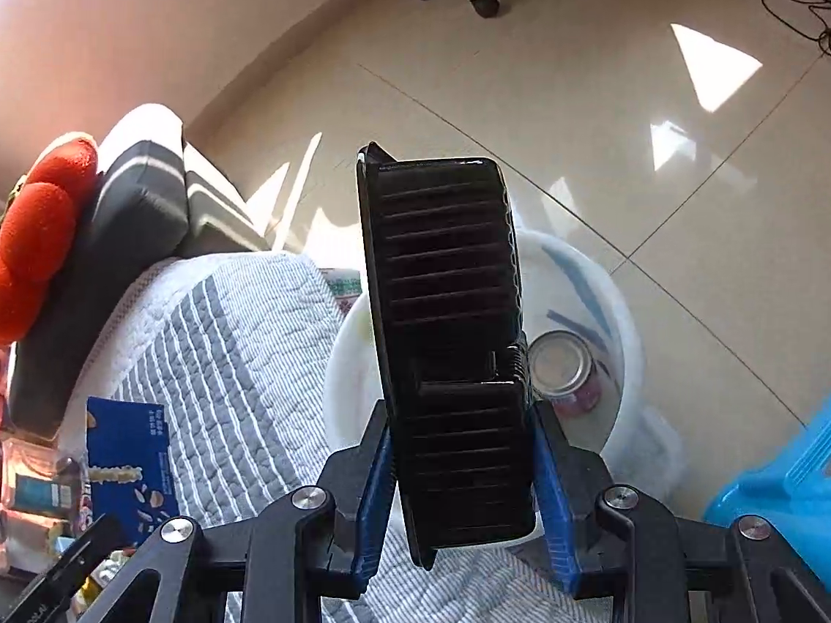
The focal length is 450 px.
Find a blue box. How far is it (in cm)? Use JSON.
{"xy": [131, 482], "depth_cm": 20.0}
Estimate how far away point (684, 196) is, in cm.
56.7
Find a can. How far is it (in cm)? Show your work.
Location: (562, 367)
Opposite edges: (549, 332), (577, 416)
Span in the image = √((577 - 549)² + (416 - 332)²) = 89 px
True span ≈ 6.7 cm
Depth = focal length · true span / span in the image = 450 · 6.7 / 89 = 33.9 cm
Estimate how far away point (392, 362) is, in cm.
10.8
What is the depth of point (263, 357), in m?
0.359
